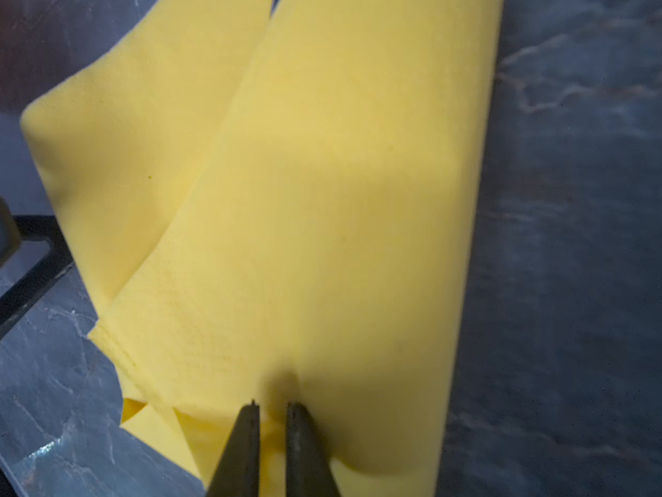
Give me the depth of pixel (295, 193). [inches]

3.4 inches

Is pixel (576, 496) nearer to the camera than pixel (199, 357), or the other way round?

Pixel (576, 496)

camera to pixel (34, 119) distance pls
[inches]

4.5 inches

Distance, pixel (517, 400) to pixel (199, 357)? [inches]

3.1 inches

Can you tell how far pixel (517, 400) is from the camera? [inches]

3.2 inches

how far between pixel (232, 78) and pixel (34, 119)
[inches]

3.5 inches

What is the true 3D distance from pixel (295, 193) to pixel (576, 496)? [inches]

3.1 inches

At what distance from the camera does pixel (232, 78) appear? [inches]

3.5 inches

